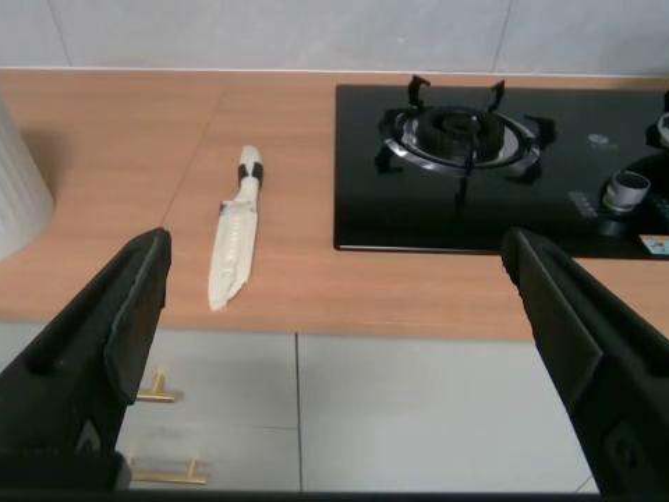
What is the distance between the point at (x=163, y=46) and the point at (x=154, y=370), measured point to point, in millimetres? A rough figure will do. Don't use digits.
Six hundred thirty millimetres
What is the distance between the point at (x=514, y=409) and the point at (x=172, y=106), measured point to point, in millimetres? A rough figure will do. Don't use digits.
Six hundred thirty-nine millimetres
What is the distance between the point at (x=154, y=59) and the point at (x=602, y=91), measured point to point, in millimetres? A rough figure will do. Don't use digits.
Seven hundred ninety-three millimetres
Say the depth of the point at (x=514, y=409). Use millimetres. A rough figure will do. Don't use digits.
Five hundred six millimetres
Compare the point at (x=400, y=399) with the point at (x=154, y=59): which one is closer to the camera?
The point at (x=400, y=399)
